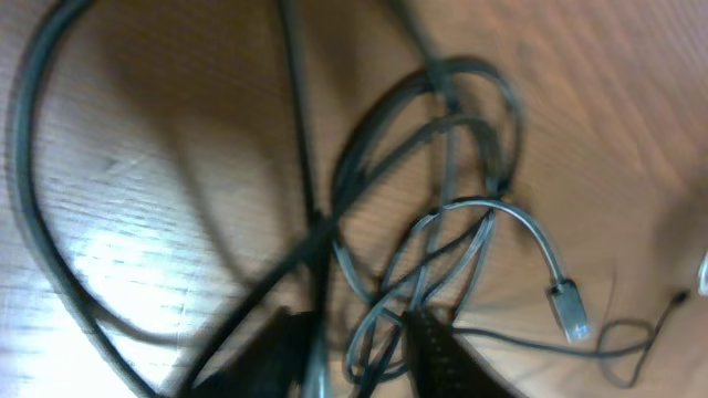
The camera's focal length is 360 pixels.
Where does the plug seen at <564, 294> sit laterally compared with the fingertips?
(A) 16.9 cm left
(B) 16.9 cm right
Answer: (B)
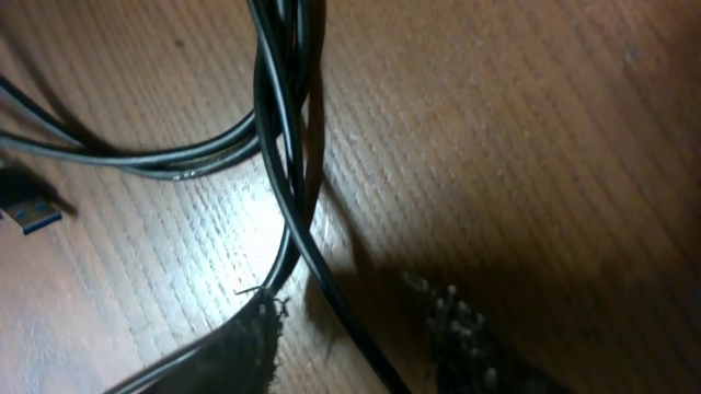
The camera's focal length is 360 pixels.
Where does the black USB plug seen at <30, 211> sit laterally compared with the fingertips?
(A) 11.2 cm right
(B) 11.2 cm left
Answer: (B)
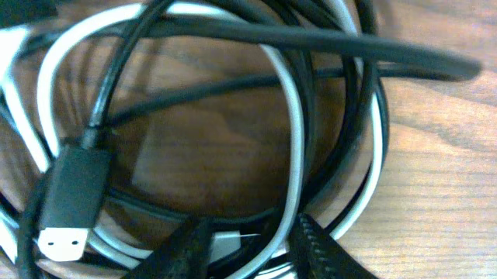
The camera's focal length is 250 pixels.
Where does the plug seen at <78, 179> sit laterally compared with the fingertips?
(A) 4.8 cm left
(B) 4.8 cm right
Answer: (A)
